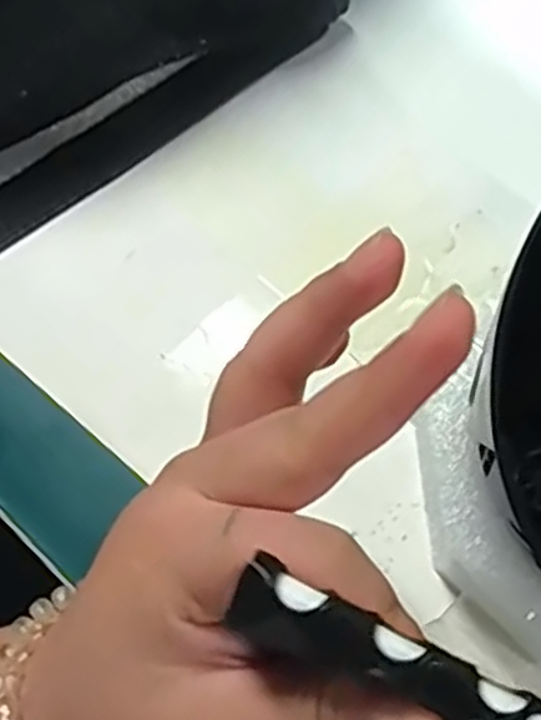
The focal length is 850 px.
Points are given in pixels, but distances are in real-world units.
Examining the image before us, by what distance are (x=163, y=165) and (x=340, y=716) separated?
24.6 cm

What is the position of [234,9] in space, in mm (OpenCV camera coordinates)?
(-13, -137, 349)

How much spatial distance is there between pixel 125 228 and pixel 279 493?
19.5cm

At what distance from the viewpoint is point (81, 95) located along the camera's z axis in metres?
0.347

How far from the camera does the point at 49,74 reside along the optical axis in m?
0.335

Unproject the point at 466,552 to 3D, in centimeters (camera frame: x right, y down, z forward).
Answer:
(5.9, 5.8, 24.7)

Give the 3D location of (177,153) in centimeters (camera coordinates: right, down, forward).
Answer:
(-3.6, -8.2, 35.3)

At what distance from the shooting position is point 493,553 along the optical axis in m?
0.243

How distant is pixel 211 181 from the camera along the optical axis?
1.145 ft

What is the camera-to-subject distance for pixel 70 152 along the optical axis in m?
0.354

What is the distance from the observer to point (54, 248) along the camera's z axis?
1.107ft

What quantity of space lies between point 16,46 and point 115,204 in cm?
6.4

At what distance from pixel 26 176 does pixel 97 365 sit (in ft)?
0.278

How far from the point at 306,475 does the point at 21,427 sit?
17.3cm

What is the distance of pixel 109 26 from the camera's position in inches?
12.98

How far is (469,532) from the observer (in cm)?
24.8

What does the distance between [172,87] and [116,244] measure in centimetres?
7.4

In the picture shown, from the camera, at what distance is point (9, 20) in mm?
331
